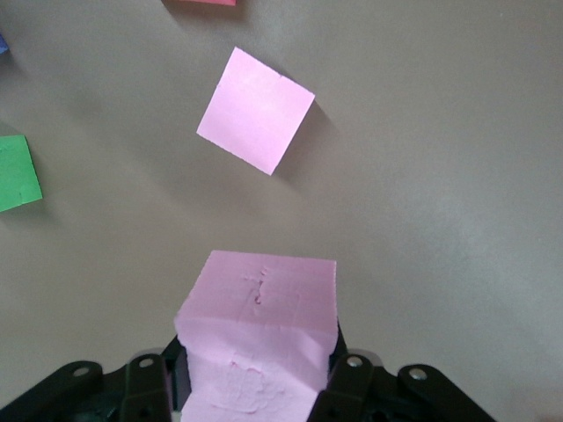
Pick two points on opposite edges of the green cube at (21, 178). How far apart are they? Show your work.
Real size: about 6.4 cm
Endpoints: (21, 134), (21, 205)
Size in the image = 205 - 134 = 71 px
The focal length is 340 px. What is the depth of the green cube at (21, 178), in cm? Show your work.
Depth = focal length * real size / size in the image = 340 * 6.4 / 71 = 30.6 cm
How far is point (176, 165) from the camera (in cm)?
30.4
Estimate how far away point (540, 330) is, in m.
0.325
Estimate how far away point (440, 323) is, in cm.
33.2
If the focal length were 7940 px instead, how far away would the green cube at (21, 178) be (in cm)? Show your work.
Depth = focal length * real size / size in the image = 7940 * 6.4 / 71 = 715.7 cm
